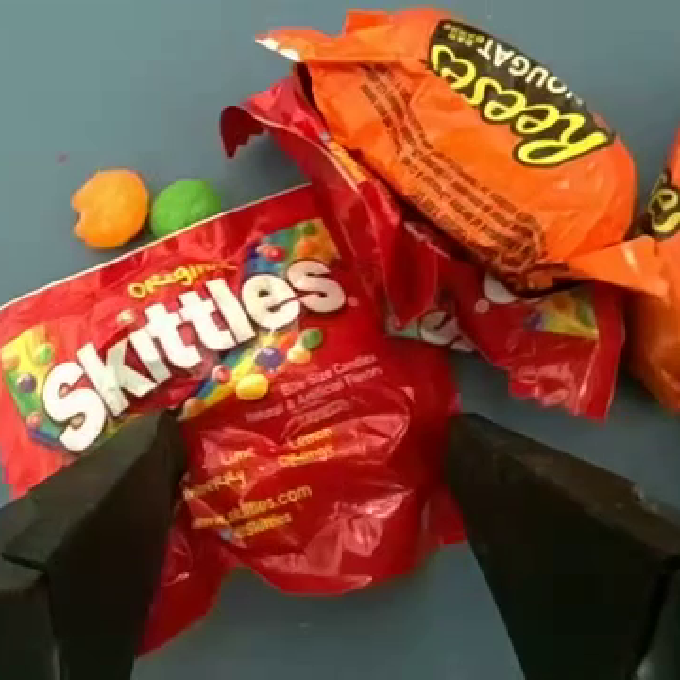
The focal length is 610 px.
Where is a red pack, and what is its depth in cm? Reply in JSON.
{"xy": [220, 327], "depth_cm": 9.8}
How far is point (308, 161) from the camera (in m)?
0.091
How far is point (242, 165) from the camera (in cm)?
11.3
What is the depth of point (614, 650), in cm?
6.4
